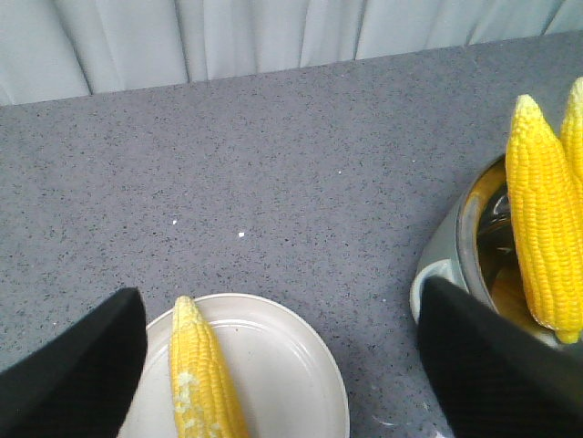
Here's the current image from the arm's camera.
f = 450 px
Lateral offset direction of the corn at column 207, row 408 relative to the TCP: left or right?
Left
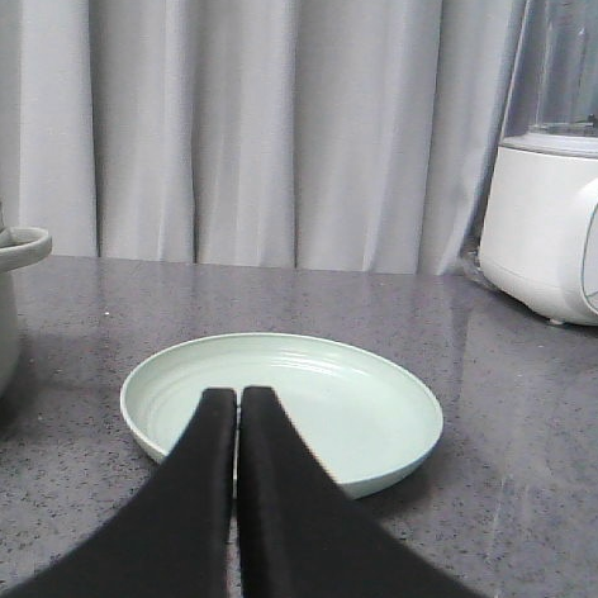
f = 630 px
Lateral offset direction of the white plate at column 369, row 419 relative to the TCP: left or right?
Right
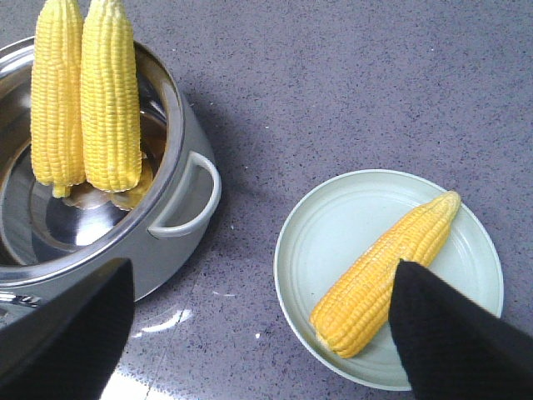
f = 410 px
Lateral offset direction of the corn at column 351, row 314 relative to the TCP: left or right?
Right
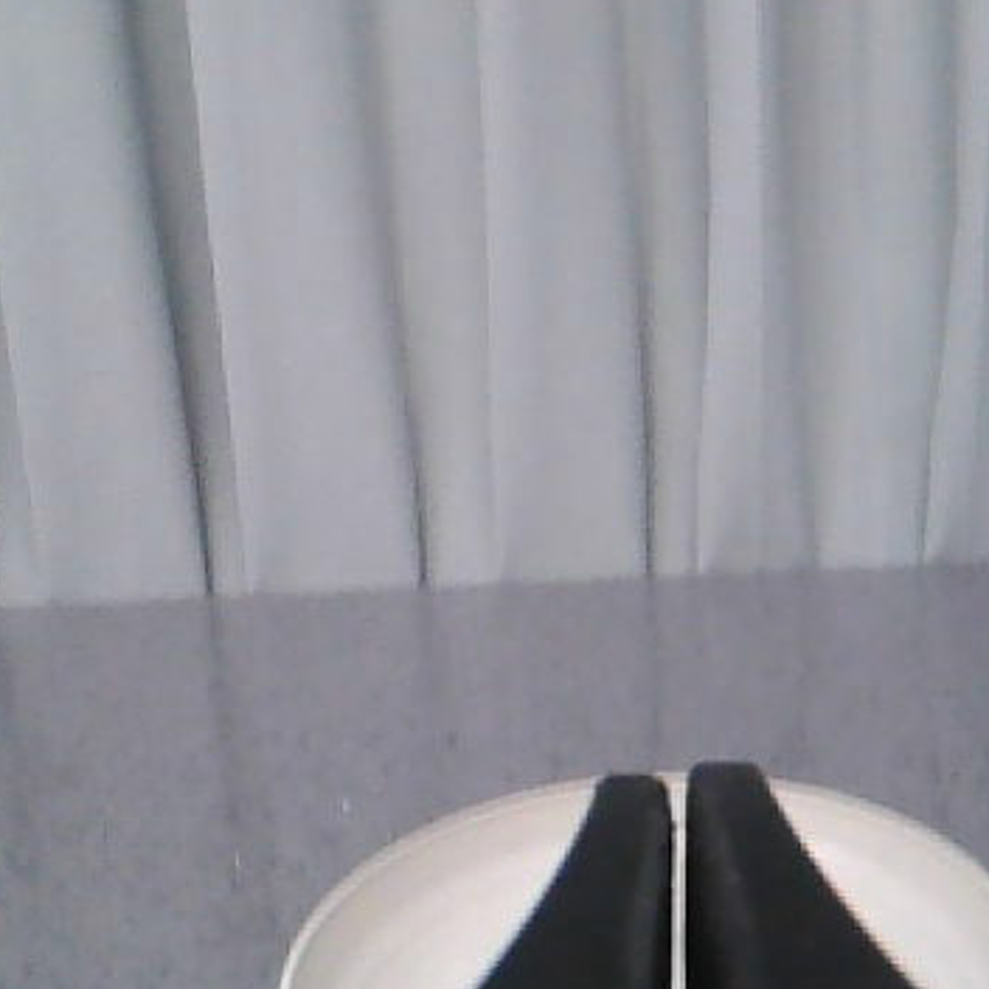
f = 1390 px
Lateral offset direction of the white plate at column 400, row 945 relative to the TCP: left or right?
Left
